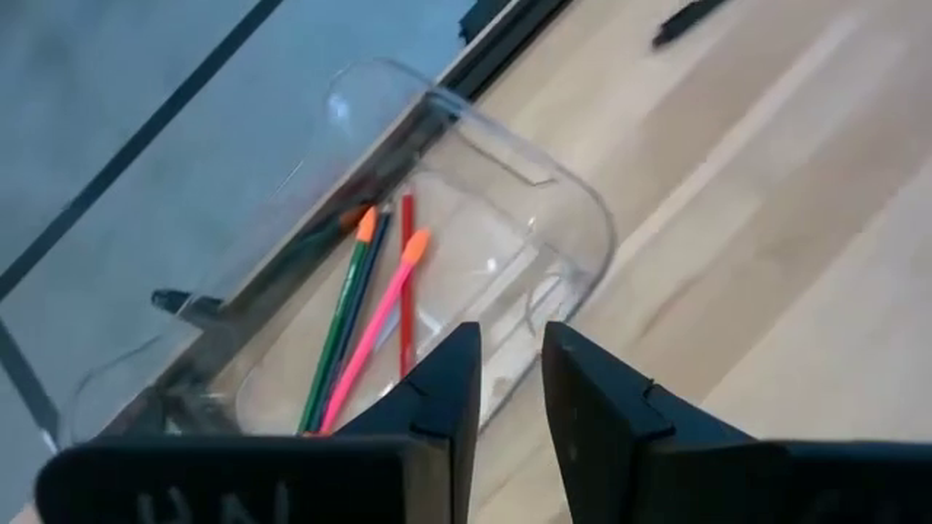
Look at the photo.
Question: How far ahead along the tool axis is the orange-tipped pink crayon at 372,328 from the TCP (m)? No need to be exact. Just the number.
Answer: 0.18

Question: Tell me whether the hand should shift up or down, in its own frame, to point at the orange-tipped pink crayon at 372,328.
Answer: down

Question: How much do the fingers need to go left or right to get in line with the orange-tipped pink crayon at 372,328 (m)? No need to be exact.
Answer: left 0.08

